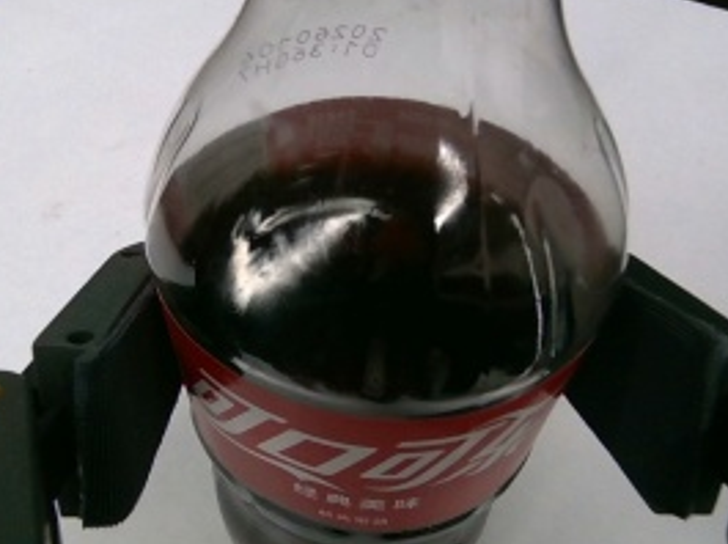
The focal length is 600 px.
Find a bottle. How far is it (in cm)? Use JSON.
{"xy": [385, 201], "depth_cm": 6.7}
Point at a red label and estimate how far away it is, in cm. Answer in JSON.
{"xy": [377, 473], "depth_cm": 7.4}
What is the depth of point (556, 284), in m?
0.071
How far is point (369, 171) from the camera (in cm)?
6.7
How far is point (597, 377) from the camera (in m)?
0.095
